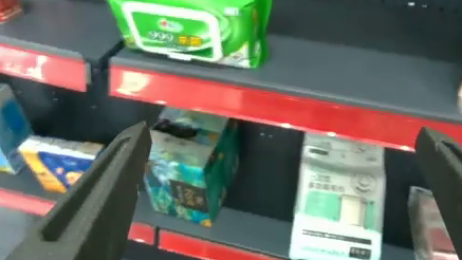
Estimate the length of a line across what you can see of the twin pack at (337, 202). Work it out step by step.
True size ≈ 17.3 cm
Opposite edges: (297, 197), (383, 208)
Size in the image = sqrt((383 - 297)^2 + (208 - 197)^2) = 87 px
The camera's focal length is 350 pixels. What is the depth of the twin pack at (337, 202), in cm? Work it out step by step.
Depth = focal length * true size / size in the image = 350 * 17.3 / 87 = 69.6 cm
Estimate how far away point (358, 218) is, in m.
0.69
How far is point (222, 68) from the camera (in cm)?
44.7
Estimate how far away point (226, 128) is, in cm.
71.0
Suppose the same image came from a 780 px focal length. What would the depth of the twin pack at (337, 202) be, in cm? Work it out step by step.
Depth = focal length * true size / size in the image = 780 * 17.3 / 87 = 155.1 cm
